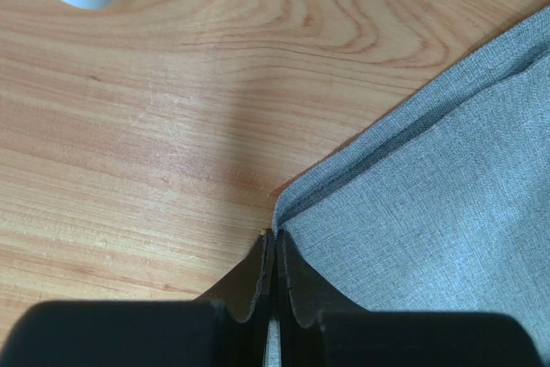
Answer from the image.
How far do I need to slide sideways to line up with the cloth at (451, 217)? (in centimetres) No need to be exact.
right 8 centimeters
